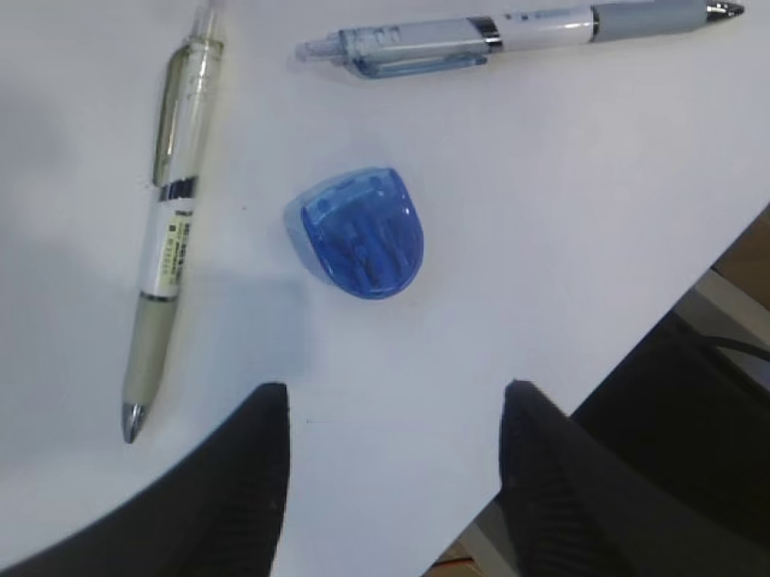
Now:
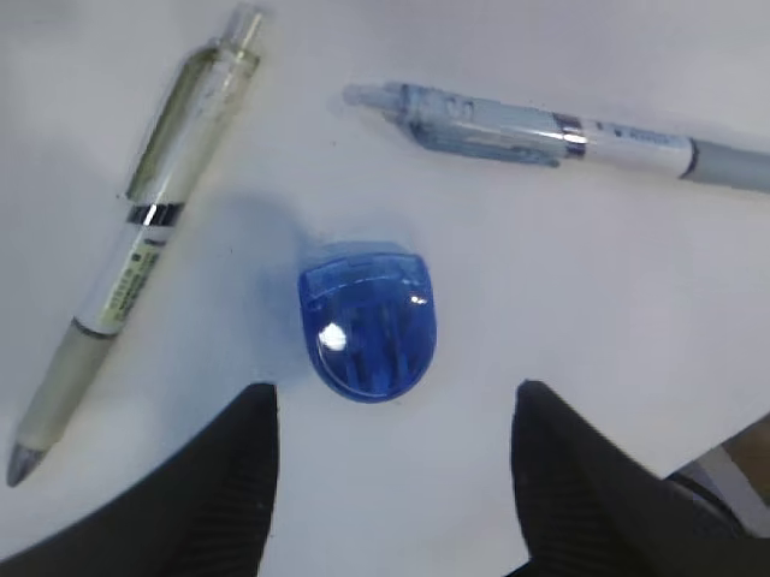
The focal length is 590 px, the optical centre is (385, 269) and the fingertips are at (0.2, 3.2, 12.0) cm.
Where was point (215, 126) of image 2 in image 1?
[204, 106]
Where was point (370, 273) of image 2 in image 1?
[356, 191]
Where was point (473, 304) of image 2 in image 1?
[451, 203]
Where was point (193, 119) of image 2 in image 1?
[185, 104]
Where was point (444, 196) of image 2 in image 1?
[400, 116]
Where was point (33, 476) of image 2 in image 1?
[143, 431]
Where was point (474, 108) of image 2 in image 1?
[400, 32]
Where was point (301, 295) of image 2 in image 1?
[305, 225]
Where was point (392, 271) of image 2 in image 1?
[373, 184]
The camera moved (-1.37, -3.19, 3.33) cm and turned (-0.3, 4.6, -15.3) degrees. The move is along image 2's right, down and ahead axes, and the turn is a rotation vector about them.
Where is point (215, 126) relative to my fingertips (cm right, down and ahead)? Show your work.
Same point in image 1: (204, 106)
Lens distortion: small
With the camera's turn undone = (204, 106) rotated by (0.3, -4.6, 15.3) degrees = (203, 49)
Disparity in y = 49 - 126 = -77 px
Pixels from centre = 49 - 269 = -220 px
Depth = (focal length * move down - pixels from centre * move ahead) / disparity = (590 * (-3.19) - (-220) * 3.33) / (-77) = (-1882.1 - (-732.6)) / (-77) = -1149.5 / (-77) = 14.9 cm
Right of the camera = (x - centre x) * depth / focal length = (215 - 385) * 14.9 / 590 = -4.3 cm
Down from the camera = (y - centre y) * depth / focal length = (126 - 269) * 14.9 / 590 = -3.6 cm
Offset = (right, down, depth) - fingertips = (-4.3, -3.6, 14.9) - (0.2, 3.2, 12.0) = (-4.5, -6.8, 2.9) cm
Between the fingers? no
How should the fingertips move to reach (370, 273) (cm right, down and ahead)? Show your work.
Same point in image 1: (356, 191)
Lens distortion: small
With the camera's turn undone = (356, 191) rotated by (0.3, -4.6, 15.3) degrees = (331, 176)
Disparity in y = 176 - 273 = -97 px
Pixels from centre = 176 - 269 = -93 px
Depth = (focal length * move down - pixels from centre * move ahead) / disparity = (590 * (-3.19) - (-93) * 3.33) / (-97) = (-1882.1 - (-309.69)) / (-97) = -1572.41 / (-97) = 16.2 cm
Right of the camera = (x - centre x) * depth / focal length = (370 - 385) * 16.2 / 590 = -0.4 cm
Down from the camera = (y - centre y) * depth / focal length = (273 - 269) * 16.2 / 590 = 0.1 cm
Offset = (right, down, depth) - fingertips = (-0.4, 0.1, 16.2) - (0.2, 3.2, 12.0) = (-0.6, -3.1, 4.2) cm
Between the fingers? no
